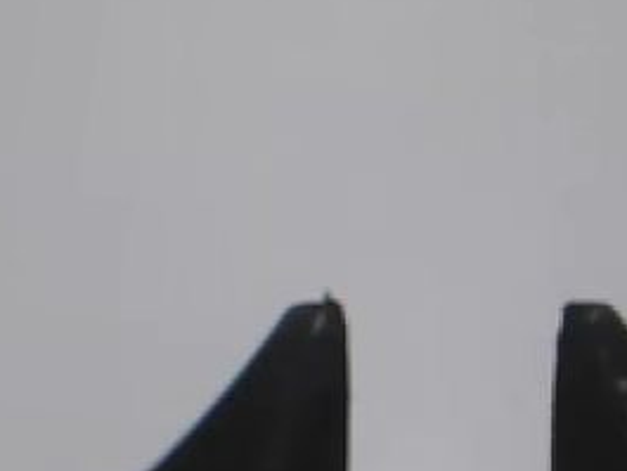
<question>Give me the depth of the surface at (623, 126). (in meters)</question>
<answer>~0.422 m</answer>
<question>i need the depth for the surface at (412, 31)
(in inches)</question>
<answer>~18.1 in</answer>
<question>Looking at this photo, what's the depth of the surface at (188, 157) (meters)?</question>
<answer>~0.438 m</answer>
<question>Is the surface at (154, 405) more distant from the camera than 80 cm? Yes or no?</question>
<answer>no</answer>
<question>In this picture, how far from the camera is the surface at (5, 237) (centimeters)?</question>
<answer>~42.8 cm</answer>
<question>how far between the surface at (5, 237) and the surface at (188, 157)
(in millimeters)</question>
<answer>~68 mm</answer>
